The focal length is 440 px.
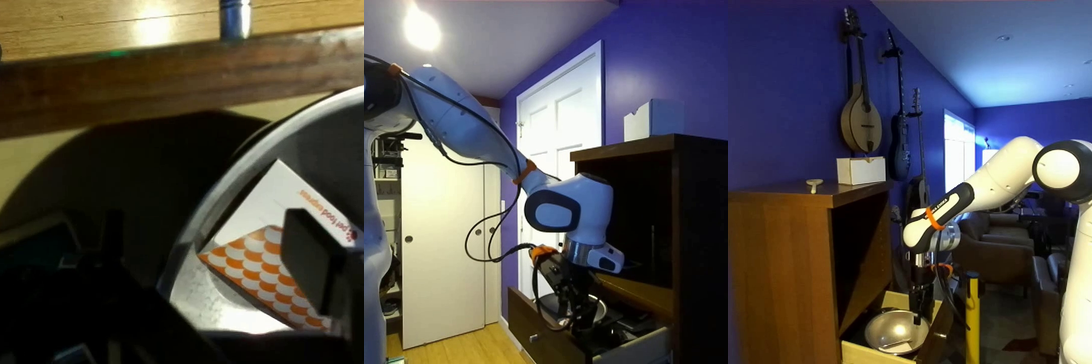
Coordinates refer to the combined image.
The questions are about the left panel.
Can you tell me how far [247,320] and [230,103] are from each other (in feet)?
0.626

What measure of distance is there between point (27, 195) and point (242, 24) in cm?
12.1

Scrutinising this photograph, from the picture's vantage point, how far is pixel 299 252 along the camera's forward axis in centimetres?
15.7

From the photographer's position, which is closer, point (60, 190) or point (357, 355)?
point (357, 355)

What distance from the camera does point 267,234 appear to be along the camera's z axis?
9.70 inches

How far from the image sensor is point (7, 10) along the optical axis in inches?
41.03

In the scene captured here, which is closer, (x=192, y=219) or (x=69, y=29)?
(x=192, y=219)

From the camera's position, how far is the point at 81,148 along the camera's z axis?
0.681ft

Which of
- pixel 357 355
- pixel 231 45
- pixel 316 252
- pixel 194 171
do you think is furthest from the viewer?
pixel 194 171

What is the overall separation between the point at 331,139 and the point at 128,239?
0.116 m

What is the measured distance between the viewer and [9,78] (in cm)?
8.7

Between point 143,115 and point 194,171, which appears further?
point 194,171

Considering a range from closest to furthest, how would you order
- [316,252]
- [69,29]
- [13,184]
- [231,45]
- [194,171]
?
[231,45], [316,252], [13,184], [194,171], [69,29]

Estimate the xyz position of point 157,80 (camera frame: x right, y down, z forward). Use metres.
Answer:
(-0.006, -0.023, 0.099)

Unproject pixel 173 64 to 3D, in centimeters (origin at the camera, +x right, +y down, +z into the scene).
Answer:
(-0.2, -2.6, 9.9)

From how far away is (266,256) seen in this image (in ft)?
0.801

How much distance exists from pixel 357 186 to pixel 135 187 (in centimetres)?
12.6

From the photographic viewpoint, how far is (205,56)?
101 millimetres

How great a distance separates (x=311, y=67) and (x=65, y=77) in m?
0.060

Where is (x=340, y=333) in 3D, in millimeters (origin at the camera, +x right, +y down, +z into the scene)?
(37, 36, 112)

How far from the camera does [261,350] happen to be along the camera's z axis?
0.094m

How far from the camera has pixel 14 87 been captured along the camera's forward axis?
3.47 inches

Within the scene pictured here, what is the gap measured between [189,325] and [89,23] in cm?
114.1
